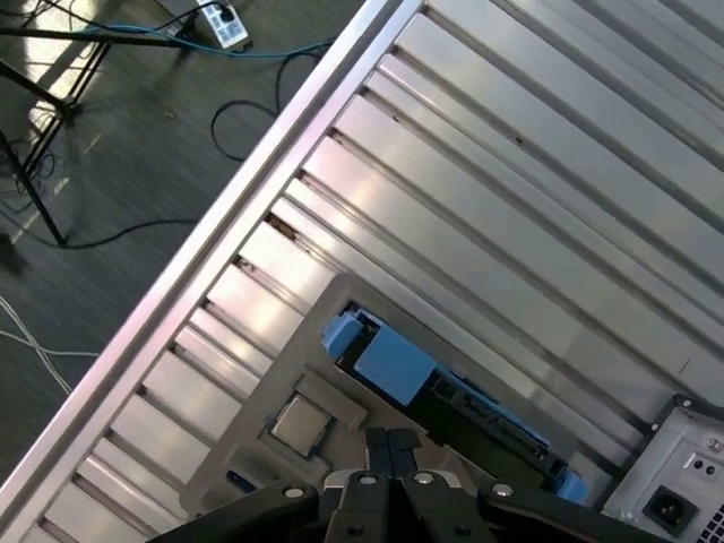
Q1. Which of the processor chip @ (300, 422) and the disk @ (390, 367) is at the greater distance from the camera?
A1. The processor chip, it's more distant.

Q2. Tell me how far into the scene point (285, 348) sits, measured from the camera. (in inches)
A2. 12.8 in, roughly.

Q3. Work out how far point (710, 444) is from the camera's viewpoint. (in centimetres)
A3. It's roughly 30.0 cm from the lens.

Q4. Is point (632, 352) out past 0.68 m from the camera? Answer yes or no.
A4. no

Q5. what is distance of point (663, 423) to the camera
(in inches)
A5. Point (663, 423) sits about 12.9 in away.

